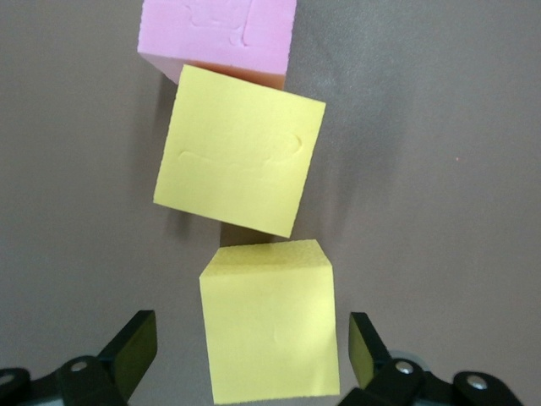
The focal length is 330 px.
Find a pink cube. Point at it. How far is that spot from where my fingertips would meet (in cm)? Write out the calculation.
Where the fingertips would meet: pixel (252, 330), depth ≈ 16.4 cm
Pink cube: pixel (221, 33), depth ≈ 13.4 cm
Forward = object depth - fingertip depth = 13.4 - 16.4 = -3.0 cm
Right of the fingertips ≈ -1.1 cm
Down from the fingertips ≈ -13.3 cm
Straight-line distance = √(forward² + right² + down²) = √((-3.0)² + (-1.1)² + (-13.3)²) = 13.7 cm
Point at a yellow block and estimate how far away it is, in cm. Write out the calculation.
Location: (269, 318)
Edges: (204, 327), (335, 316)
Apparent span = √((335 - 204)² + (327 - 316)²) = 131 px
True span ≈ 6.0 cm
Distance from the camera = focal length · true span / apparent span = 330 · 6.0 / 131 = 15.1 cm
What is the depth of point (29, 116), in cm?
19.5
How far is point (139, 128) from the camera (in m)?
0.20
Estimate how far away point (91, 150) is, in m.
0.20
